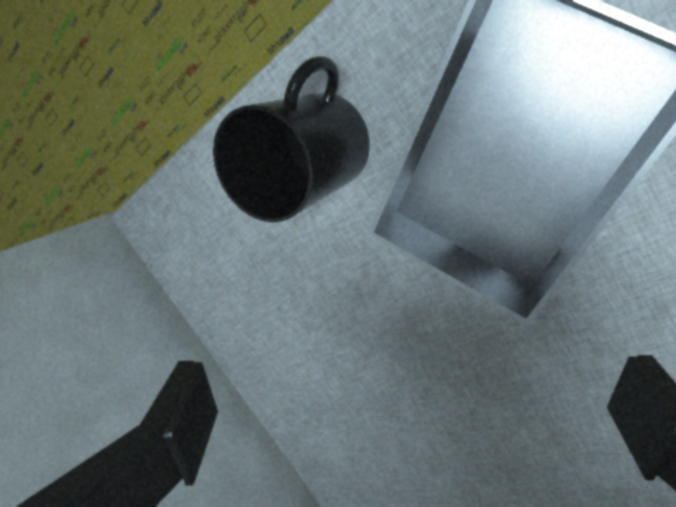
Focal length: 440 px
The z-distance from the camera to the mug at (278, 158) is 17 in.
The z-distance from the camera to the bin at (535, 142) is 13 in.
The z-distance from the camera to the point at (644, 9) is 11 in.
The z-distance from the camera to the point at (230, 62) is 50 in.
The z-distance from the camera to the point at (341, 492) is 25 in.
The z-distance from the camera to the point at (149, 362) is 23 in.
